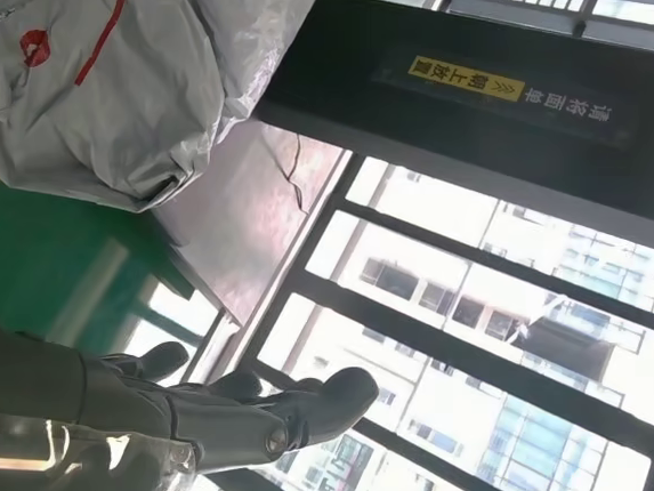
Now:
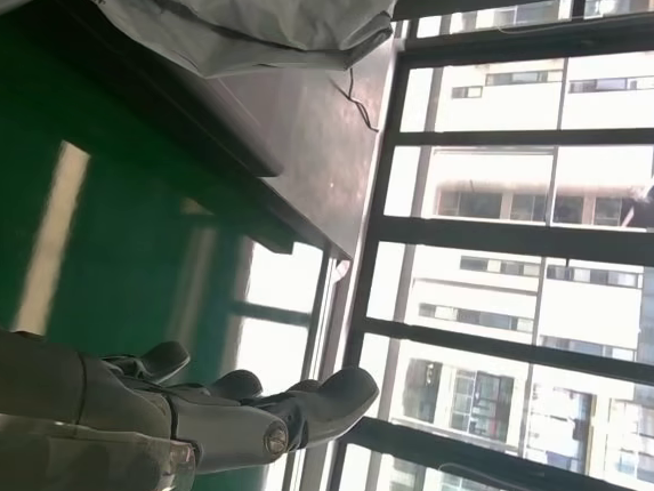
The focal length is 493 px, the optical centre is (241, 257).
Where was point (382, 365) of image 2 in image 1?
hidden
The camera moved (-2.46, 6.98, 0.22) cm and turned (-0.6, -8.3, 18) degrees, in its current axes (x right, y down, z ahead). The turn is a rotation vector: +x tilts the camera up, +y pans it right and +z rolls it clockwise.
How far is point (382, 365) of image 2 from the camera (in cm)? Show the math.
In image 1: hidden, so can't triangulate
Depth ≈ 245.1 cm
